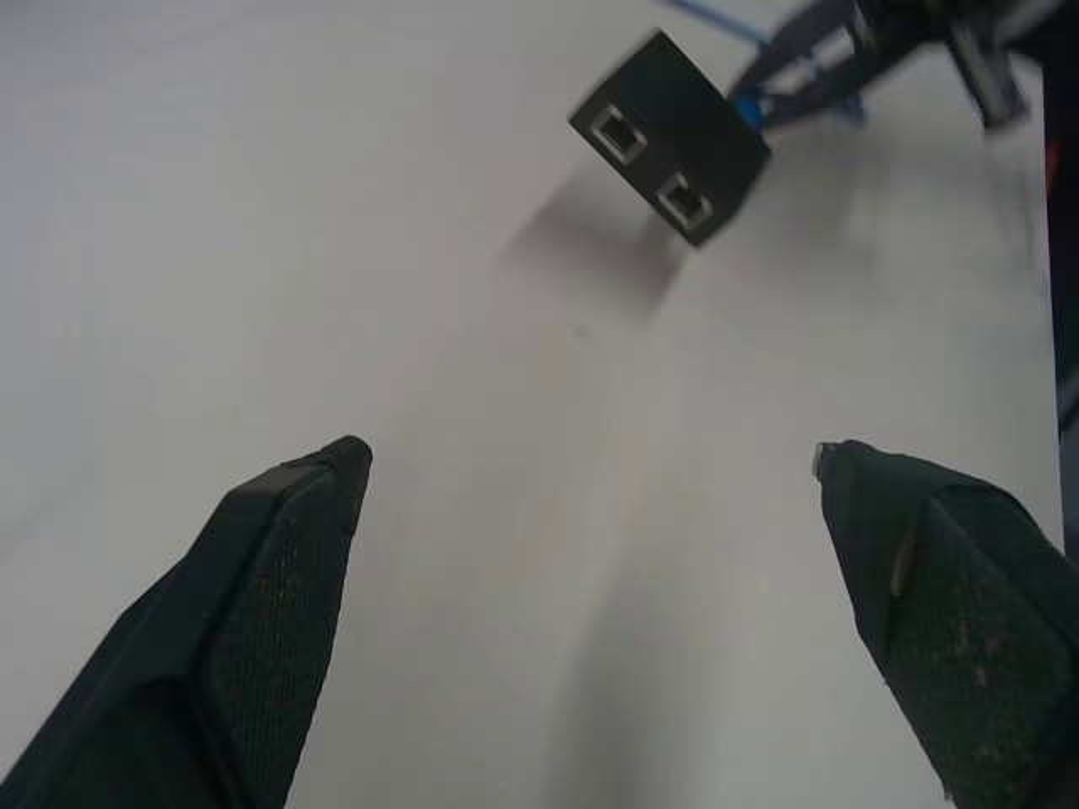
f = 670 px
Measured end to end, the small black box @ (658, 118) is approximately 60mm.
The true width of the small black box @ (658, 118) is 41mm.
